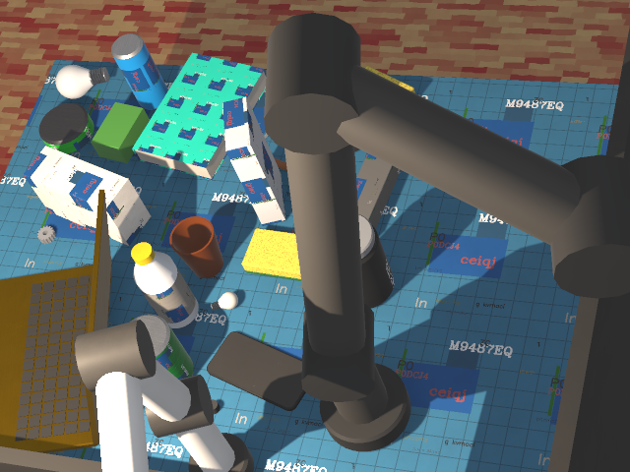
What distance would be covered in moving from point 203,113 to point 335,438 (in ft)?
2.029

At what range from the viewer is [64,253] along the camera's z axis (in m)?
2.152

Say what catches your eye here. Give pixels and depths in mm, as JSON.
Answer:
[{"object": "bulb", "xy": [79, 80], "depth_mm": 2291}, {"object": "gear", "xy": [46, 234], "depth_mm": 2167}]

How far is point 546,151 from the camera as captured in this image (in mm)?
2035

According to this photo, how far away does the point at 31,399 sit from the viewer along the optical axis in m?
1.999

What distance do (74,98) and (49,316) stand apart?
1.391 ft

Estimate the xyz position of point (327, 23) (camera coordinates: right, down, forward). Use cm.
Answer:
(1.1, -19.8, 129.7)

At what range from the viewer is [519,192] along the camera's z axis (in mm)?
1253

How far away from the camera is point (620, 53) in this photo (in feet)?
10.463

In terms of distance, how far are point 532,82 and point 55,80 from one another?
2.662 feet

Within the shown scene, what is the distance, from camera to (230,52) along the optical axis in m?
3.493

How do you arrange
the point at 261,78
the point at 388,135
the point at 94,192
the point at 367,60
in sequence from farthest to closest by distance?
1. the point at 367,60
2. the point at 261,78
3. the point at 94,192
4. the point at 388,135

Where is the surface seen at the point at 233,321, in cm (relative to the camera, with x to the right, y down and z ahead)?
(-11.7, 12.2, 200.5)

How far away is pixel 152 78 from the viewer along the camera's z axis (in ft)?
7.285

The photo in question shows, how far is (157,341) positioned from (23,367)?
0.876ft

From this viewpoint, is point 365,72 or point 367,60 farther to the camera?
point 367,60

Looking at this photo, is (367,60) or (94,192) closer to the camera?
(94,192)

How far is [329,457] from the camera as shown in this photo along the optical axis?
1.847 meters
